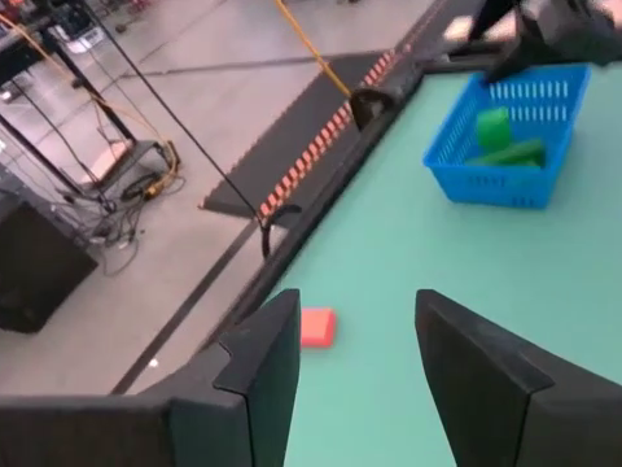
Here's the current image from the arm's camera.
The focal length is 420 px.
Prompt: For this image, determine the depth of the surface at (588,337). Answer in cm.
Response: Its depth is about 27cm.

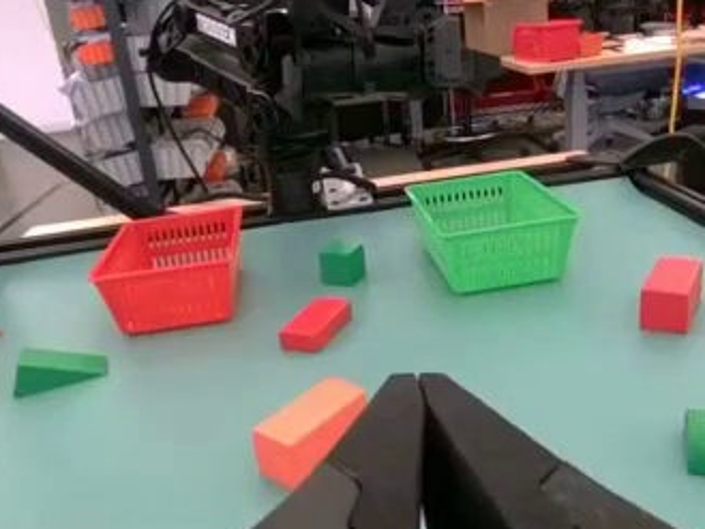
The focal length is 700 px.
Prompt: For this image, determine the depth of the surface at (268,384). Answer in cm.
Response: Its depth is about 45cm.

